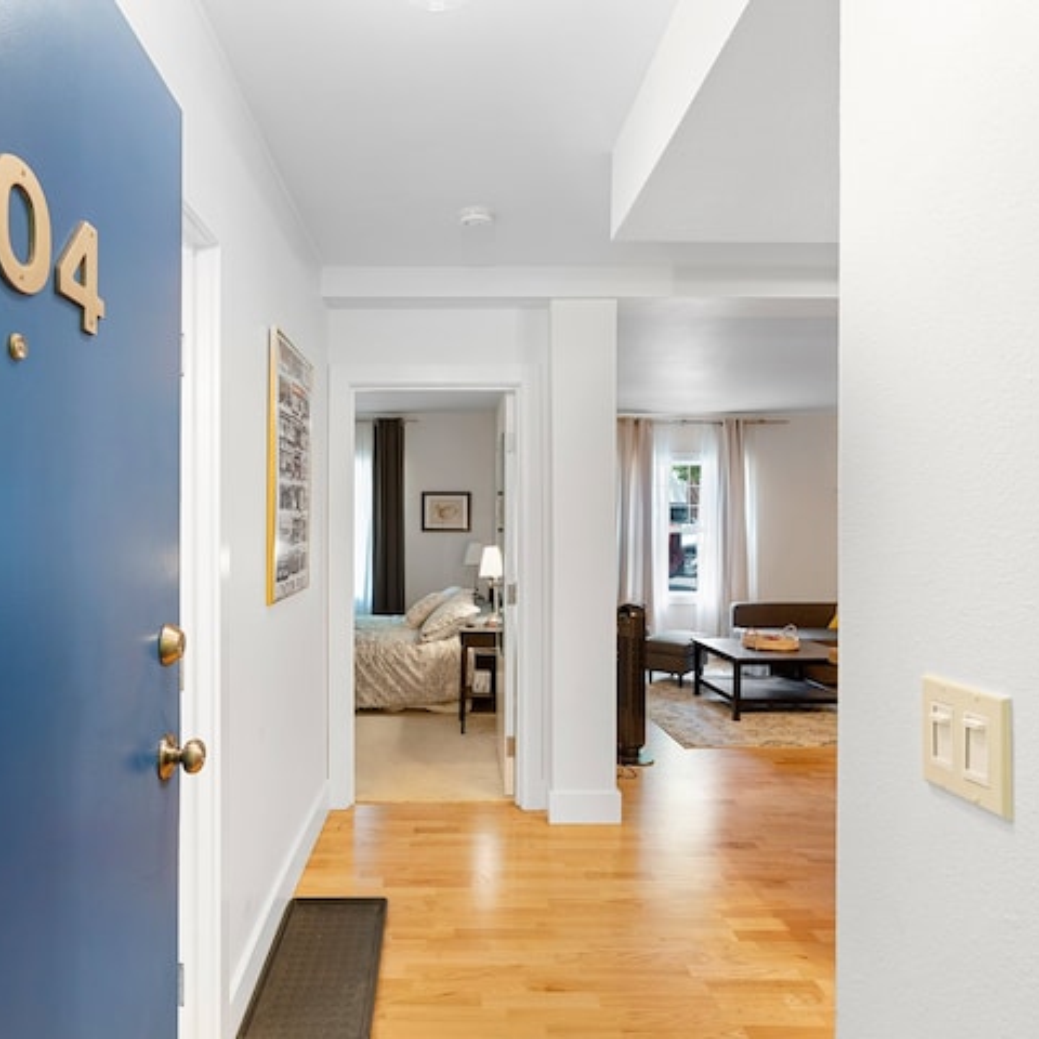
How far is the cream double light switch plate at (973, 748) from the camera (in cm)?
72.7
